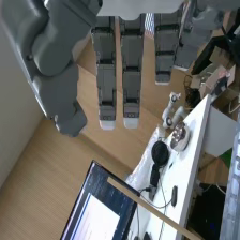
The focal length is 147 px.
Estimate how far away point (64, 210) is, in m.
2.292
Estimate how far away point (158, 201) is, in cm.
75.9
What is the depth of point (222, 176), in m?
1.425
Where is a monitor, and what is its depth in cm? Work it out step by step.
Pixel: (97, 209)
Edge pixels: (76, 199), (129, 221)
Size in the image = √((129 - 76)² + (221 - 199)²) = 57 px
Physical size ≈ 32.2 cm
Depth = focal length · physical size / size in the image = 147 · 32.2 / 57 = 83.0 cm
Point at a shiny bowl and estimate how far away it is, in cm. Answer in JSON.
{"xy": [180, 137], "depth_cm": 66.4}
